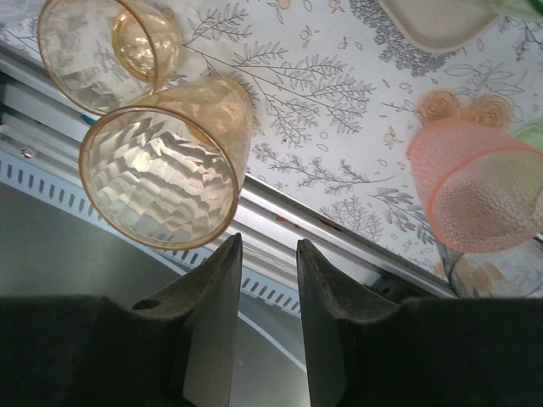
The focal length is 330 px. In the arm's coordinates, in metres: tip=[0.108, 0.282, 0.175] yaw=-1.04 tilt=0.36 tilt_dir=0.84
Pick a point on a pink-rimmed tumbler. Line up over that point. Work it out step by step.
Pink-rimmed tumbler: pixel (478, 177)
Going straight down, the gripper lands at: (293, 130)
Error right in the picture ≈ 0.119 m
Error up in the picture ≈ 0.005 m (measured parallel to the ground, though from here the point appears below the landing spot)
Picture right, in the arm's axes = (cos(yaw), sin(yaw)) = (cos(-1.04), sin(-1.04)) = (0.506, -0.862)
Picture up, in the arm's axes = (-sin(yaw), cos(yaw)) = (0.862, 0.506)
Move = error right × picture right + error up × picture up = 0.119 × (0.506, -0.862) + 0.005 × (0.862, 0.506) = (0.065, -0.100) m
New position = tip + move = (0.108, 0.282) + (0.065, -0.100) = (0.173, 0.182) m
Length of the move = √(0.065² + (-0.100)²) = 0.119 m
Lined up before the move (within 0.02 m)? 0.119 ≥ 0.02, so no
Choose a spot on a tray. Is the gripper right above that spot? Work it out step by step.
Tray: pixel (438, 25)
Going straight down, the gripper lands at: (293, 130)
Error right in the picture ≈ 0.102 m
Error up in the picture ≈ 0.084 m
Picture right, in the arm's axes = (cos(yaw), sin(yaw)) = (cos(-1.04), sin(-1.04)) = (0.506, -0.862)
Picture up, in the arm's axes = (-sin(yaw), cos(yaw)) = (0.862, 0.506)
Move = error right × picture right + error up × picture up = 0.102 × (0.506, -0.862) + 0.084 × (0.862, 0.506) = (0.124, -0.045) m
New position = tip + move = (0.108, 0.282) + (0.124, -0.045) = (0.232, 0.237) m
Length of the move = √(0.124² + (-0.045)²) = 0.132 m
Lined up (within 0.02 m)? 0.132 ≥ 0.02, so no
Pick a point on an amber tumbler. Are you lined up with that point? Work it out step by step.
Amber tumbler: pixel (110, 52)
Going straight down, the gripper lands at: (293, 130)
Error right in the picture ≈ -0.152 m
Error up in the picture ≈ 0.061 m
Picture right, in the arm's axes = (cos(yaw), sin(yaw)) = (cos(-1.04), sin(-1.04)) = (0.506, -0.862)
Picture up, in the arm's axes = (-sin(yaw), cos(yaw)) = (0.862, 0.506)
Move = error right × picture right + error up × picture up = -0.152 × (0.506, -0.862) + 0.061 × (0.862, 0.506) = (-0.024, 0.162) m
New position = tip + move = (0.108, 0.282) + (-0.024, 0.162) = (0.084, 0.444) m
Length of the move = √((-0.024)² + 0.162²) = 0.164 m
Lined up (within 0.02 m)? 0.164 ≥ 0.02, so no
